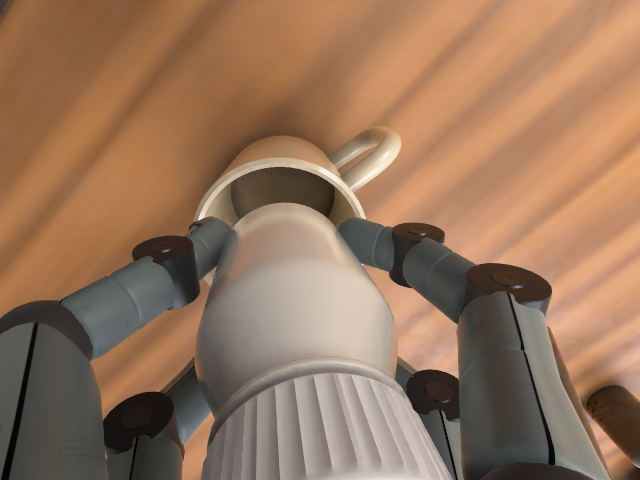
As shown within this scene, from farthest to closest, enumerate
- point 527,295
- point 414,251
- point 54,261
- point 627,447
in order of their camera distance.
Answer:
point 627,447 > point 54,261 > point 414,251 > point 527,295

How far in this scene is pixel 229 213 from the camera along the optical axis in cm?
23.2

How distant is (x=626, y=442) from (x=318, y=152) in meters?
0.39

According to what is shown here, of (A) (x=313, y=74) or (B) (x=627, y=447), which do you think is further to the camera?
(B) (x=627, y=447)

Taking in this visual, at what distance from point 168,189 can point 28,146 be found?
0.285ft

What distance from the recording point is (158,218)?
250 mm

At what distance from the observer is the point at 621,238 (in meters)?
0.29

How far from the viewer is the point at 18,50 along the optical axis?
0.665 feet

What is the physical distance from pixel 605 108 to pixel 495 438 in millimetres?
292

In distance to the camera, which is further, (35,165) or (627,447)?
(627,447)

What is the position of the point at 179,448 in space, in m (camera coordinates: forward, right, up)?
(0.091, -0.036, -0.054)

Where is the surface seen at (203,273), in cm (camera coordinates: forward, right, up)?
(10.7, -3.5, -1.0)

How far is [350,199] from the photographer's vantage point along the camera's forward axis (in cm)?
16.1

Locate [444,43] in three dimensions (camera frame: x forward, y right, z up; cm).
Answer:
(22.0, 7.8, 12.3)

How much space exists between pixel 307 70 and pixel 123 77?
0.366ft

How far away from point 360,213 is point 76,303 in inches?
4.59

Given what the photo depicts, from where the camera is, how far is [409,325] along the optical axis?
0.31 metres

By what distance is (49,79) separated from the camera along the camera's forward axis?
21.0 cm

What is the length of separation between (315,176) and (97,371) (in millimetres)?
250

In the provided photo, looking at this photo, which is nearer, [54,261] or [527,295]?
[527,295]

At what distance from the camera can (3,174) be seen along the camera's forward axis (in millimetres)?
229

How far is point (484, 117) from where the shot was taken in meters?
0.24

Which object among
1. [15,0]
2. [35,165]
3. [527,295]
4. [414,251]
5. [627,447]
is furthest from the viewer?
[627,447]
